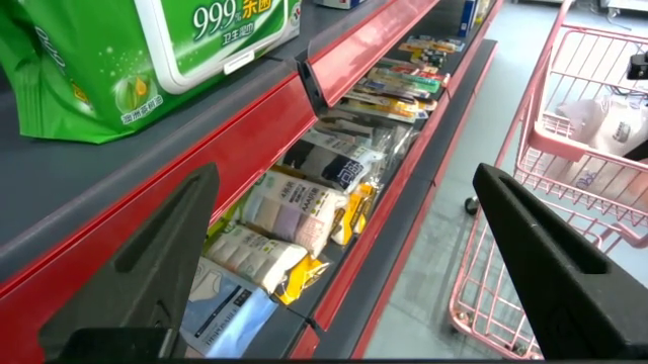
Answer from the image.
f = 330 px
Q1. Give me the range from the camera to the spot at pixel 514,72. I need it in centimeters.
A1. 222.0 centimetres

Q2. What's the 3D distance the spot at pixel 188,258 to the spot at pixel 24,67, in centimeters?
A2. 13.5 centimetres

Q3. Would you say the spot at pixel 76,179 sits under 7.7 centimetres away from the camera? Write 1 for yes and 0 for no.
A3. 0

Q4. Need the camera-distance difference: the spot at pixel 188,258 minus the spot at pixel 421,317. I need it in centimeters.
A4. -91.9 centimetres

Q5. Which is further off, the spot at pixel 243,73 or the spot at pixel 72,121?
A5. the spot at pixel 243,73

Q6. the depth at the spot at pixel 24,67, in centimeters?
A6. 15.3 centimetres

